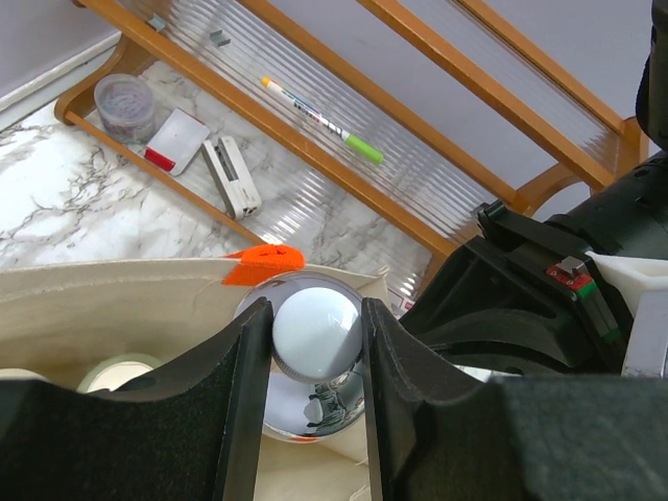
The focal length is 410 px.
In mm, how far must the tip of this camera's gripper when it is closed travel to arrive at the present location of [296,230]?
395

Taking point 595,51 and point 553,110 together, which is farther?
point 595,51

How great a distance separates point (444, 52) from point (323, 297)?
0.821ft

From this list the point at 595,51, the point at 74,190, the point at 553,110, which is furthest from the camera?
the point at 595,51

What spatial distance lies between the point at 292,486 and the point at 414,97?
1.789ft

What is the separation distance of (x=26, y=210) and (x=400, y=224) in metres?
0.386

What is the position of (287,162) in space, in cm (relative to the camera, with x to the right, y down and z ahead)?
(-7.0, -13.0, 56.8)

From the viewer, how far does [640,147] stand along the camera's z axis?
33.9 centimetres

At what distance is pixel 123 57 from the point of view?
18.63 inches

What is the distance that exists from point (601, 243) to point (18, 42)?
0.567 m

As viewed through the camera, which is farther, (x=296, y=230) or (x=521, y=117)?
(x=296, y=230)

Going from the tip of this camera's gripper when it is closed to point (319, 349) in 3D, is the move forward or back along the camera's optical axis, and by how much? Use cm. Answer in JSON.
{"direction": "back", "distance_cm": 2.6}

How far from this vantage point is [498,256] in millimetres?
206

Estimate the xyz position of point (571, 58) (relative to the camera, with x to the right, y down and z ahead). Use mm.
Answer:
(286, -241, 495)

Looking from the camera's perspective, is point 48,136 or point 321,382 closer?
point 321,382

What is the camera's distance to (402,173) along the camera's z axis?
60.7 cm

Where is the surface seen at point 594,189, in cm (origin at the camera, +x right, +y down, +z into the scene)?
(20.8, -5.4, 32.9)

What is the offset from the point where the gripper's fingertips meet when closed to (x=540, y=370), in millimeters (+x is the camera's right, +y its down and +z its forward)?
(93, 30, 23)

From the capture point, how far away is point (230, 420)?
81 millimetres

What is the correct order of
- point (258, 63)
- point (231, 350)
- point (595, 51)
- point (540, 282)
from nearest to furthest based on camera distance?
point (231, 350) → point (540, 282) → point (258, 63) → point (595, 51)

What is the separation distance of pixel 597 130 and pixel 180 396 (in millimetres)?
416

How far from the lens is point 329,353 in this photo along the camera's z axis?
0.402ft

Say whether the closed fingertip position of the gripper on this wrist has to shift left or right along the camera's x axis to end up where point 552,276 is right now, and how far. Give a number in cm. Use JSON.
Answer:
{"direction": "right", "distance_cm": 9.2}

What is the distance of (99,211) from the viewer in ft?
1.472

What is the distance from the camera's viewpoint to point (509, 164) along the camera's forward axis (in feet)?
2.022

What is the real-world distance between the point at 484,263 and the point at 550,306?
0.052 metres

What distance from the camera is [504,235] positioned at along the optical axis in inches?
8.19
